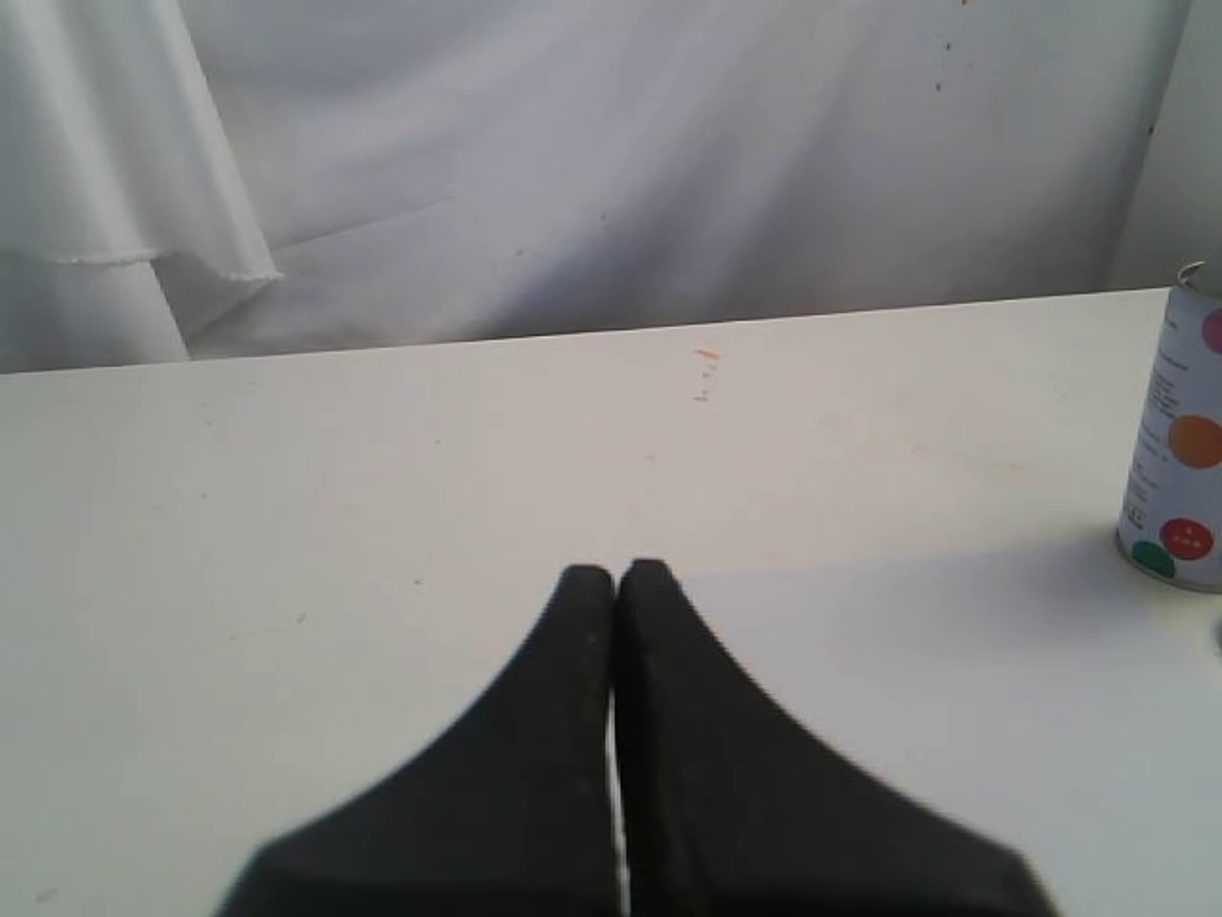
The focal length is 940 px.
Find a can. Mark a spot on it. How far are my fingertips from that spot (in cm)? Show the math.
Where the fingertips would meet: pixel (620, 666), depth ≈ 12.0 cm
Can: pixel (1169, 533), depth ≈ 41.4 cm
Forward = object depth − fingertip depth = 41.4 − 12.0 = 29.4 cm
Right of the fingertips ≈ 24.3 cm
Down from the fingertips ≈ 2.0 cm
Straight-line distance = √(forward² + right² + down²) = √(29.4² + 24.3² + 2.0²) = 38.2 cm
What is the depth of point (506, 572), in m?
0.46
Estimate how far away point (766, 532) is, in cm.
47.7
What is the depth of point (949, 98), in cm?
80.7
